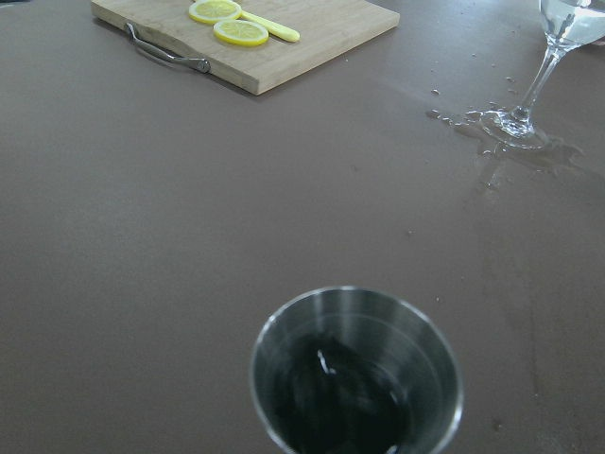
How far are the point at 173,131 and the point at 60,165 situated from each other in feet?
0.29

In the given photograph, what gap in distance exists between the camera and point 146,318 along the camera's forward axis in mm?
232

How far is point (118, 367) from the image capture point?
0.21 m

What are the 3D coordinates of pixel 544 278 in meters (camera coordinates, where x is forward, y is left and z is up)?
(0.302, -0.166, -0.034)

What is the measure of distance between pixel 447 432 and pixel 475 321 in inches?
3.96

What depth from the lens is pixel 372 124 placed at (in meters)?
0.42

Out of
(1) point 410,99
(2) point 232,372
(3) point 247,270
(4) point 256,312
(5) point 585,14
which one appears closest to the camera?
(2) point 232,372

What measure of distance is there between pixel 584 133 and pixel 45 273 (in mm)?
522

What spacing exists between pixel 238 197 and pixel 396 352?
16.7 centimetres

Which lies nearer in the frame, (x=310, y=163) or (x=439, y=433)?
(x=439, y=433)

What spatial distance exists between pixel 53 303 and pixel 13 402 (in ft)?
0.18

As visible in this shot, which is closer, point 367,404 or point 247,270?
point 367,404

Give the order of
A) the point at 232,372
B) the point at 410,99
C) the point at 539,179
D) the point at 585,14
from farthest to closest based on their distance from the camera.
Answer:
the point at 410,99
the point at 539,179
the point at 585,14
the point at 232,372

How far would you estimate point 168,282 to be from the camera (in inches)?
9.88

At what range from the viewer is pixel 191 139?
35.4 centimetres

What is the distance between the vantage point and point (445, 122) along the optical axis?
0.44 metres

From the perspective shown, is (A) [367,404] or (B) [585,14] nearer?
(A) [367,404]

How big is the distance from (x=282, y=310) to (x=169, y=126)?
23.6 centimetres

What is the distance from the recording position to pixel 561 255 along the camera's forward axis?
322 mm

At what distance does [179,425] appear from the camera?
0.20 meters

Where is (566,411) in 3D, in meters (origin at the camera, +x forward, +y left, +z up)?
(0.231, -0.139, -0.096)

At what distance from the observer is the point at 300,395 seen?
0.623 feet

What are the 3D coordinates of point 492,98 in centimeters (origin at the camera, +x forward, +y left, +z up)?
(50.4, -21.8, 15.0)
